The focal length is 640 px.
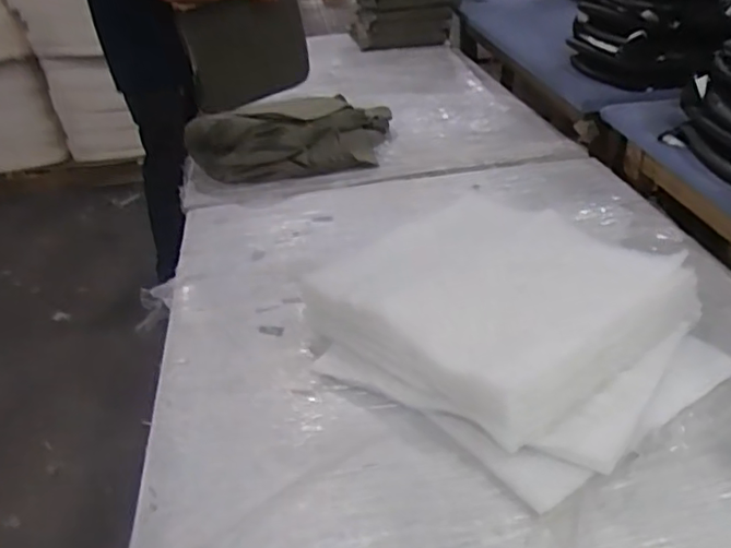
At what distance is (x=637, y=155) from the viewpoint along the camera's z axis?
5.832 feet

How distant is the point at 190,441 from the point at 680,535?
2.441 ft

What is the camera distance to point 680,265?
1130 millimetres

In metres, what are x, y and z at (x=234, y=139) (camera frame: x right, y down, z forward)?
(-0.371, -0.384, 1.856)

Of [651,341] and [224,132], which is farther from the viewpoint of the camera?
[224,132]

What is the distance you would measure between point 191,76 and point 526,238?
175.1 centimetres

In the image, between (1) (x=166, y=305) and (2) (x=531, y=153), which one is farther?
(2) (x=531, y=153)

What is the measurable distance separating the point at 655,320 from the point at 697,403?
15.1 cm

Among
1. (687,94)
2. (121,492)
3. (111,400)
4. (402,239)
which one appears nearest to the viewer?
(402,239)

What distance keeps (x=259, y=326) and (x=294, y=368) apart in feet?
0.57

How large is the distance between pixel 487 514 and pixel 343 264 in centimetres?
57.7

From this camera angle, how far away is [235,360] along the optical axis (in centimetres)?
120.3

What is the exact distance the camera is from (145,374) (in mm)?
2217

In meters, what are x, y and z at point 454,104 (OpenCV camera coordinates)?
(0.340, -0.651, 2.439)

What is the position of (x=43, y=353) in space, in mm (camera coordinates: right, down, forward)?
(-1136, 280, 2357)

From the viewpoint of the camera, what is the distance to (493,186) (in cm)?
175.0

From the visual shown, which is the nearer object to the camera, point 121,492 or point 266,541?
point 266,541

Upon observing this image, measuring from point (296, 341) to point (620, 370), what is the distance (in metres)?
0.59

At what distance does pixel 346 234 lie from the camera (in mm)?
1564

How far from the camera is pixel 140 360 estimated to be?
2265 millimetres

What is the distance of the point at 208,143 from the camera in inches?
73.47

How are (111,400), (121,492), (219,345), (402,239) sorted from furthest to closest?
(111,400)
(121,492)
(402,239)
(219,345)

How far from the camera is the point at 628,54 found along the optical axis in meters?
1.92
